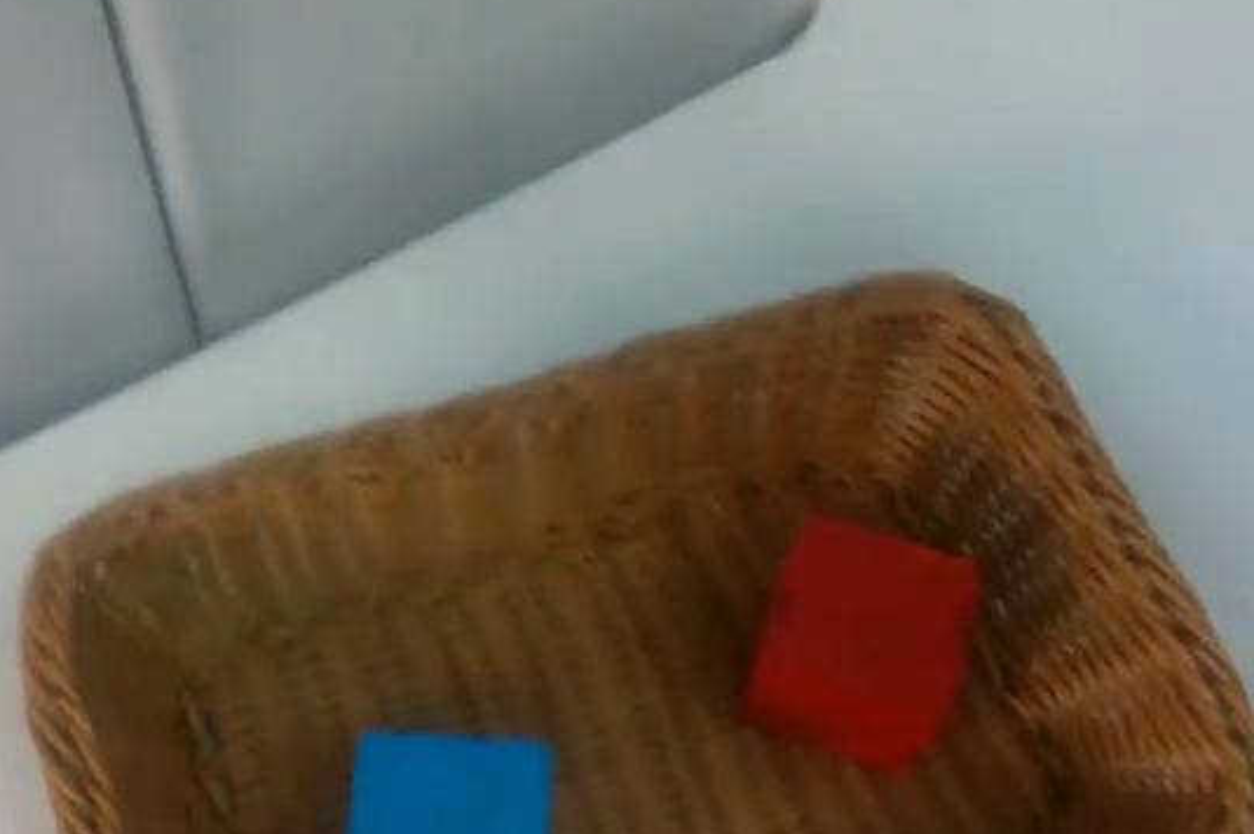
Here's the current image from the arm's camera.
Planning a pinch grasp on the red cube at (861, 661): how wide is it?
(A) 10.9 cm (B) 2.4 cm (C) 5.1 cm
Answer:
C
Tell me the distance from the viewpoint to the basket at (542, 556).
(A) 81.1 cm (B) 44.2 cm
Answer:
B
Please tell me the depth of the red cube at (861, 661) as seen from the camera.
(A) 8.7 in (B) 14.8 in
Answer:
B
